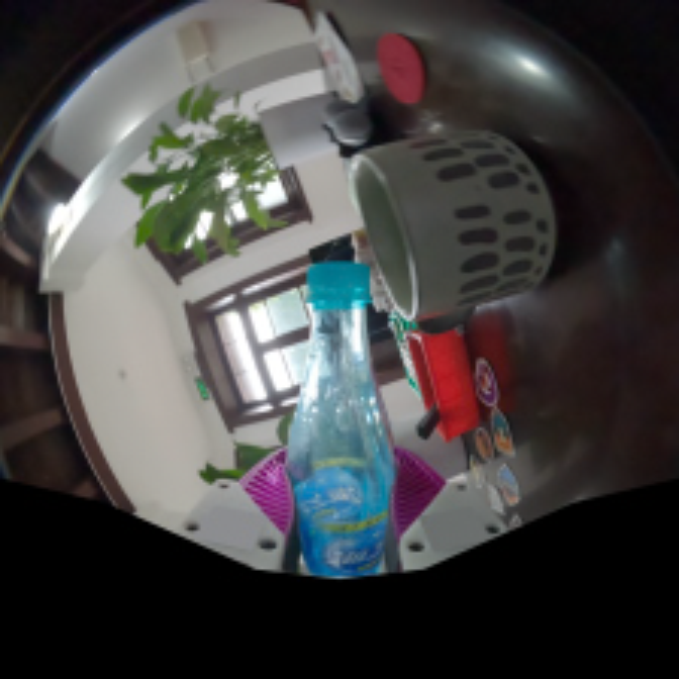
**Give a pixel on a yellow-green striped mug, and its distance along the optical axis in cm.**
not in the image

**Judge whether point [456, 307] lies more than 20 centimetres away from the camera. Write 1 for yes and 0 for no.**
0

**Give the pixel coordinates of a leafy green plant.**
[207, 177]

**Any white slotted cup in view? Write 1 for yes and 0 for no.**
1

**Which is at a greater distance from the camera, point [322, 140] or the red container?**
point [322, 140]

